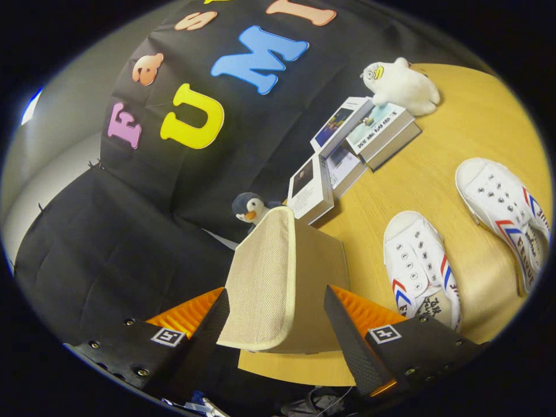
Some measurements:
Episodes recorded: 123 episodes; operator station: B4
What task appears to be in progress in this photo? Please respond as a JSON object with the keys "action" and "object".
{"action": "grasping or positioning", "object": "beige fabric-like box"}
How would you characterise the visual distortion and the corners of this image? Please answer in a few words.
Fisheye distortion with dark corners
In terms of depth, which comes first from the camera: pixel (191, 112) or pixel (193, 285)?
Pixel (191, 112) is the nearer one.
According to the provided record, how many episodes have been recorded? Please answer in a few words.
123 episodes
Which one is deeper in the image, pixel (397, 125) or pixel (343, 123)?
That would be pixel (343, 123).
Depth to the penguin toy at pixel (251, 208), please. Roughly is fine.
I'd estimate 0.60 m.
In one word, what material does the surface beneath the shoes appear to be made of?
Wood
